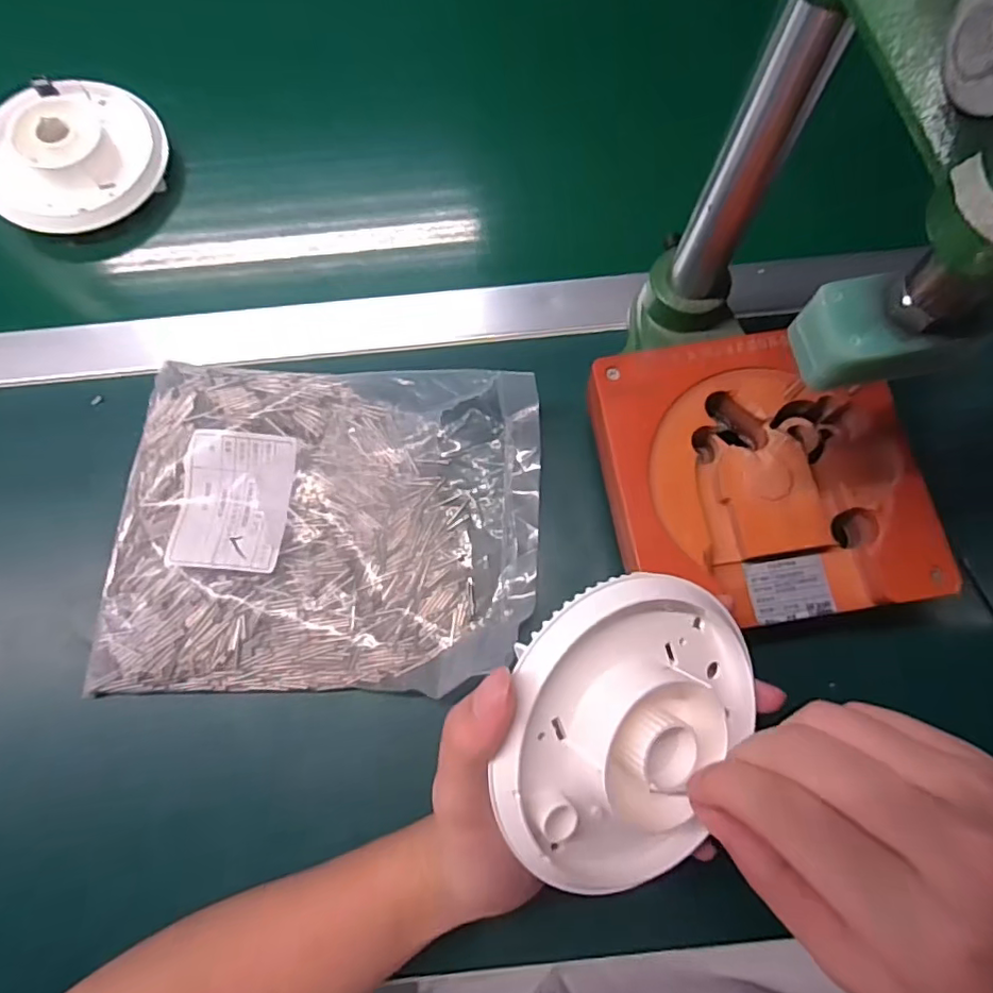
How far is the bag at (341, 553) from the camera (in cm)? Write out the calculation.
Opposite edges: (114, 538), (537, 536)
Actual size: about 24.3 cm
Apparent size = sqrt((537 - 114)^2 + (538 - 536)^2) = 423 px
Focal length: about 590 px
Depth = focal length * actual size / apparent size = 590 * 24.3 / 423 = 33.9 cm
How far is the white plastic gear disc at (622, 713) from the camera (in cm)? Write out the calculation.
Opposite edges: (622, 575), (622, 892)
Actual size: about 12.3 cm
Apparent size = 892 - 575 = 317 px
Depth = focal length * actual size / apparent size = 590 * 12.3 / 317 = 22.9 cm
